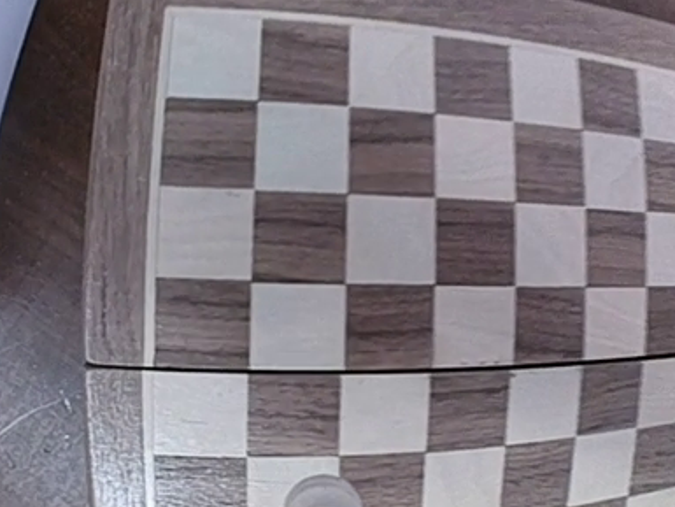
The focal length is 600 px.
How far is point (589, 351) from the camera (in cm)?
20.6
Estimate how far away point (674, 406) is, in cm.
21.1
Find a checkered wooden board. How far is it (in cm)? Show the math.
Position in the image: (386, 195)
Edge pixels: (441, 365), (456, 33)
Apparent size = √((456 − 441)² + (365 − 33)²) = 332 px
Physical size ≈ 11.8 cm
Depth = focal length × physical size / apparent size = 600 × 11.8 / 332 = 21.3 cm
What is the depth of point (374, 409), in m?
0.193
